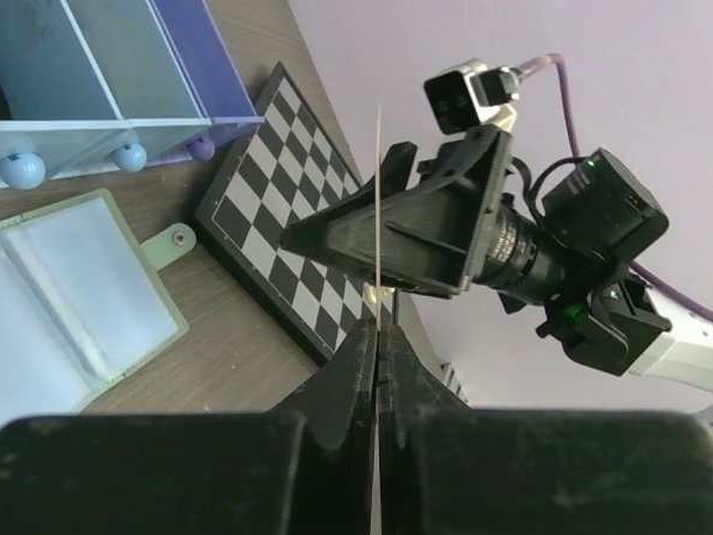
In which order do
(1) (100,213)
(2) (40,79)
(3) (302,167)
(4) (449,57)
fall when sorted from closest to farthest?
1. (2) (40,79)
2. (1) (100,213)
3. (3) (302,167)
4. (4) (449,57)

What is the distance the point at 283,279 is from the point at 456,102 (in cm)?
21.6

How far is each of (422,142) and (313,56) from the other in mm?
217

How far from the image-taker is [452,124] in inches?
13.88

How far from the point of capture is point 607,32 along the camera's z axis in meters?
0.675

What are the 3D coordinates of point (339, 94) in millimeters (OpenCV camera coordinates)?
(-26, -270, 804)

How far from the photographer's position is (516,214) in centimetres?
34.2

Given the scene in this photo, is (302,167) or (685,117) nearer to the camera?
(302,167)

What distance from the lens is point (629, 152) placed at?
0.707 meters

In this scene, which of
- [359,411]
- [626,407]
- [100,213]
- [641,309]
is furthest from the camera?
[626,407]

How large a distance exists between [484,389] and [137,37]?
734 millimetres

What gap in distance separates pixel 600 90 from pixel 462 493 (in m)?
0.790

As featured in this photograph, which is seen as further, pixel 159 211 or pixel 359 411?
pixel 159 211

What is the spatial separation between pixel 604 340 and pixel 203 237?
30.6 centimetres

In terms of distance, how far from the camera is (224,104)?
414mm

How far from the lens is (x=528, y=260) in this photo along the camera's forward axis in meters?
0.338

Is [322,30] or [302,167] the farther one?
[322,30]

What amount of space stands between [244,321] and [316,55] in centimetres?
53.1

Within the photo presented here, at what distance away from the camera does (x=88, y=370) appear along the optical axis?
282 mm

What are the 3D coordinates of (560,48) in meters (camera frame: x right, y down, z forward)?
(0.284, -0.305, 0.697)

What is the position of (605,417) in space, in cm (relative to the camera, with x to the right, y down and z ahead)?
(1.6, 1.0, 3.3)

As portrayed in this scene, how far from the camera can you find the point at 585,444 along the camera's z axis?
3.2 centimetres

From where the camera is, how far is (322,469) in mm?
43
